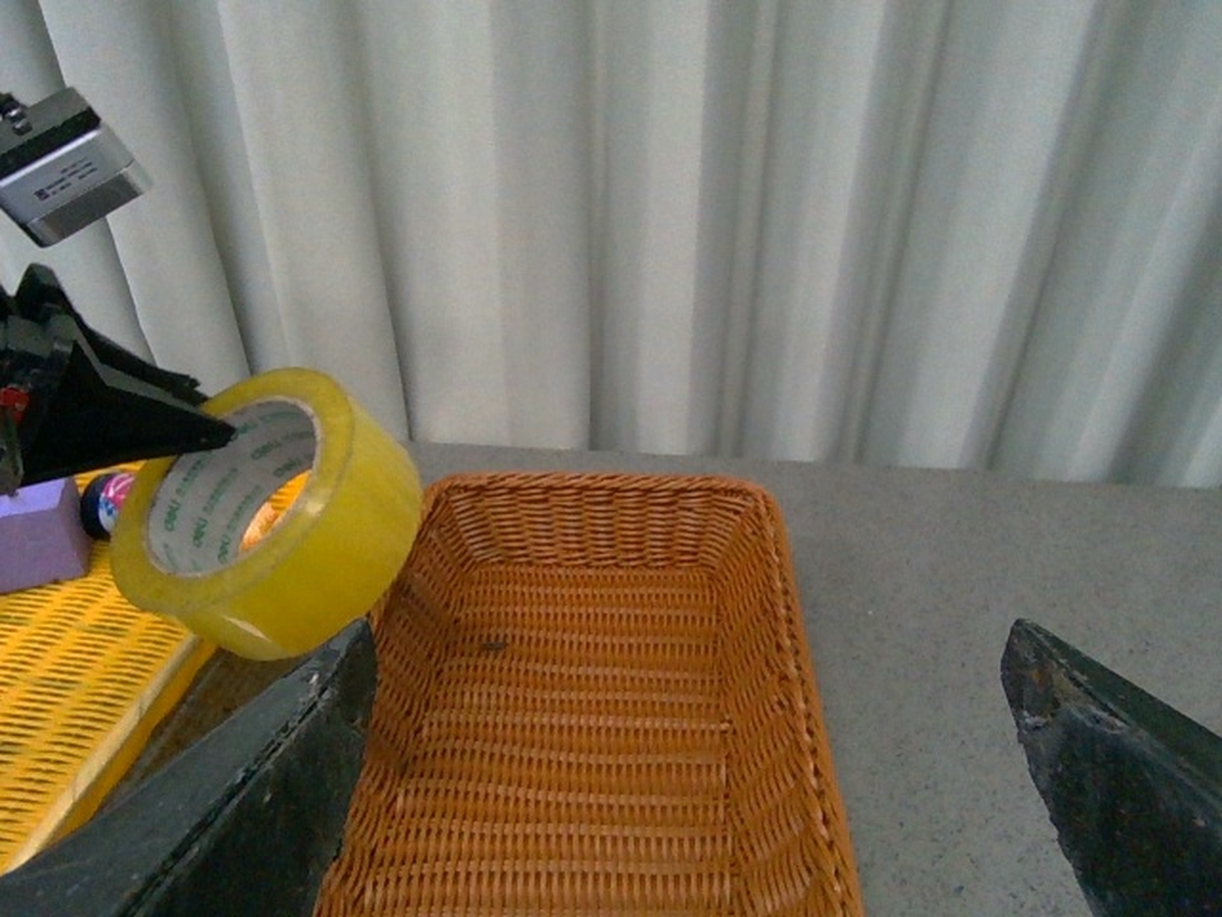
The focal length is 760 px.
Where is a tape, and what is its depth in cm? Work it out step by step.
Pixel: (270, 600)
Edge pixels: (178, 617), (371, 419)
Size in pixels = √((371 − 178)² + (617 − 419)²) = 277 px
Actual size ≈ 9.6 cm
Depth = focal length × actual size / size in pixels = 760 × 9.6 / 277 = 26.3 cm
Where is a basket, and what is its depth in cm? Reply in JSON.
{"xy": [600, 740], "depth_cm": 40.5}
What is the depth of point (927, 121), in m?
0.58
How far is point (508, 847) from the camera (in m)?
0.35
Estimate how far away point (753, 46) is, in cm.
55.8
